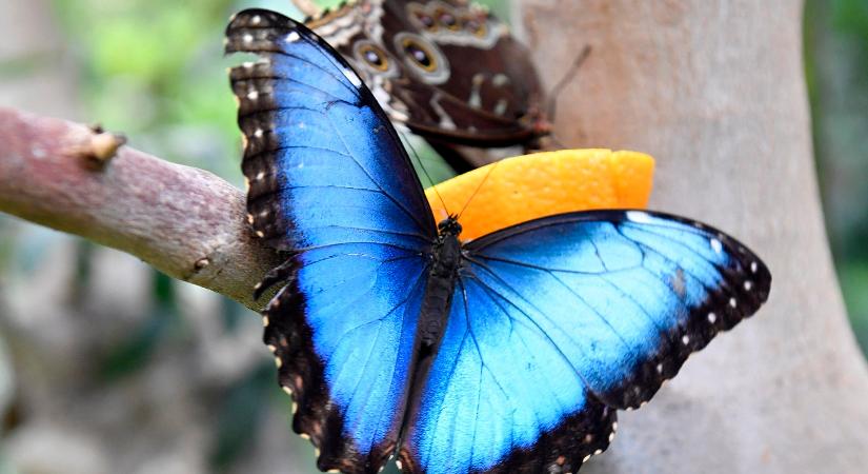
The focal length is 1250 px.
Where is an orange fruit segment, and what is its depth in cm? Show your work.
Pixel: (543, 189)
Endpoints: (431, 205), (652, 172)
Size in pixels = sqrt((652 - 431)^2 + (205 - 172)^2) = 223 px
Physical size ≈ 5.2 cm
Depth = focal length * physical size / size in pixels = 1250 * 5.2 / 223 = 29.1 cm
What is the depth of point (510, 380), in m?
0.301
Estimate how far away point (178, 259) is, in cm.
25.2
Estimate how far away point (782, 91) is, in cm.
33.9
